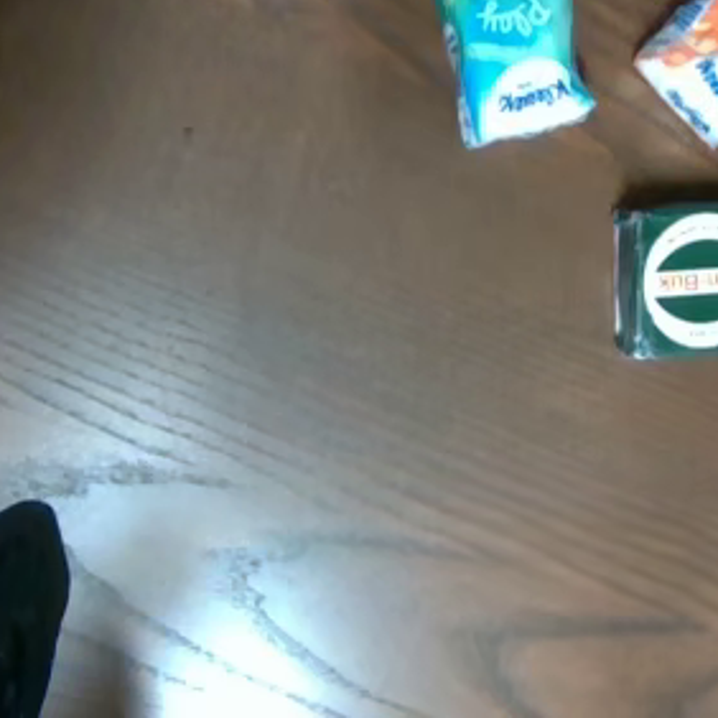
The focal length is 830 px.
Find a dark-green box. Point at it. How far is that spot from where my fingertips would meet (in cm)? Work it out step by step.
Where the fingertips would meet: at (449, 553), depth ≈ 9.5 cm
Dark-green box: at (691, 248), depth ≈ 34.1 cm
Ahead = object depth − fingertip depth = 34.1 − 9.5 = 24.6 cm
Right of the fingertips ≈ 9.7 cm
Down from the fingertips ≈ -3.9 cm
Total distance = √(ahead² + right² + down²) = √(24.6² + 9.7² + (-3.9)²) = 26.7 cm
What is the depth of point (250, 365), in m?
0.34
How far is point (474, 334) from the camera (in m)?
0.35
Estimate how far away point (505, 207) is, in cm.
35.2
